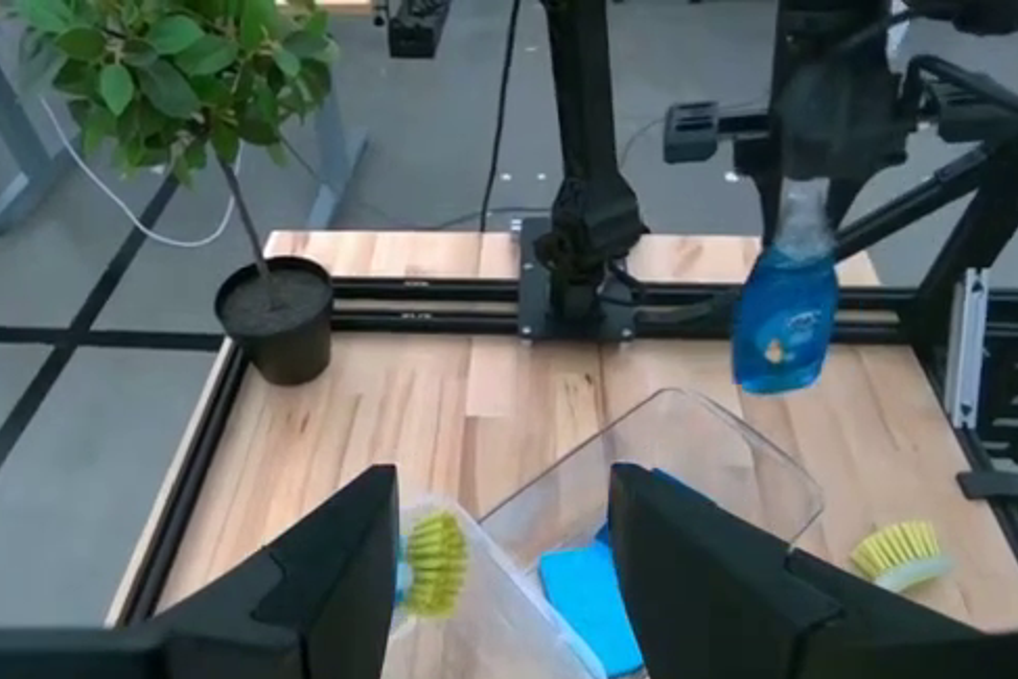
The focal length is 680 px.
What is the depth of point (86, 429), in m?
1.819
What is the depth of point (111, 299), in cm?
218.3
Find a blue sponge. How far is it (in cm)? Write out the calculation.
Location: (577, 573)
Edge pixels: (571, 549), (609, 677)
Apparent size = √((609 - 571)² + (677 - 549)²) = 134 px
Real size ≈ 10.3 cm
Depth = focal length × real size / apparent size = 680 × 10.3 / 134 = 52.3 cm
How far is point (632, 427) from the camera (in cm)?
67.3
